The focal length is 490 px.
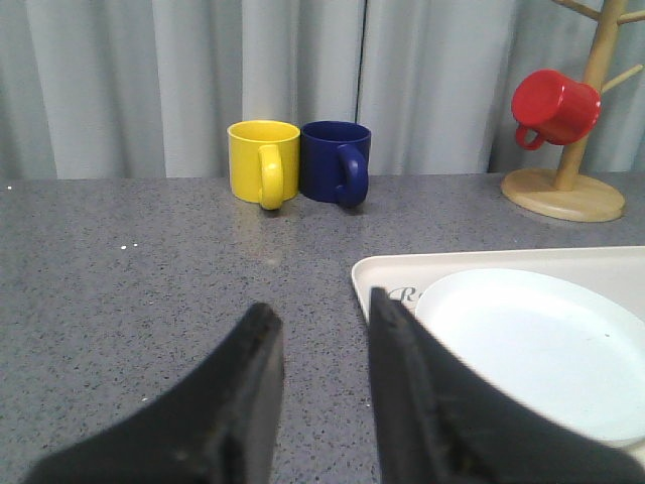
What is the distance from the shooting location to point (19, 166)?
0.680 m

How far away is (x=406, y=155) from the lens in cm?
72.2

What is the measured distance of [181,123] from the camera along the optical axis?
64.4 cm

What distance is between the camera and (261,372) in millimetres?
87

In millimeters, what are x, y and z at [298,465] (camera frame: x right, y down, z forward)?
(-14, 145, 293)

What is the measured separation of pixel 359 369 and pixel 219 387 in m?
0.304

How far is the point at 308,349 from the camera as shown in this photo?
38.2 cm

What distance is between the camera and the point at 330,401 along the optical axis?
13.28 inches

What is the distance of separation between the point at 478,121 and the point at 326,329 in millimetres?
425

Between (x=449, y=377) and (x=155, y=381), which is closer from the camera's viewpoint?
(x=449, y=377)

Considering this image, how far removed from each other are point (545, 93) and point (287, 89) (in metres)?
0.313

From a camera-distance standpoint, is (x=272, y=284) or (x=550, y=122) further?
(x=550, y=122)

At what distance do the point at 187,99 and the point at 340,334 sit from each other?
1.265 ft

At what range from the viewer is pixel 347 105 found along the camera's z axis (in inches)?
26.10

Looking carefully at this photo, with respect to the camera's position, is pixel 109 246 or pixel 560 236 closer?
pixel 109 246

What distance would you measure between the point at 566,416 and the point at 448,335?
99mm

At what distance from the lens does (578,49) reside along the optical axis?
661 mm

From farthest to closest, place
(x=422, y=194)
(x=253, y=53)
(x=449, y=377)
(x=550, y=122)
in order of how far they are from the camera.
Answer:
(x=422, y=194), (x=253, y=53), (x=550, y=122), (x=449, y=377)

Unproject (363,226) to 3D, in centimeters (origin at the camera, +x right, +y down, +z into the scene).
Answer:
(4.6, 0.8, 57.4)

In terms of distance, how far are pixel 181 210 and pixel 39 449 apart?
33.0cm

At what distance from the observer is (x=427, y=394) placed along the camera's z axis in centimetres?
7.6

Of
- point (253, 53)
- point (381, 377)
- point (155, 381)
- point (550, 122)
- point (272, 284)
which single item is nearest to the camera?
point (381, 377)

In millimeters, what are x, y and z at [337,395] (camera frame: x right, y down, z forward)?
(9, 121, 342)
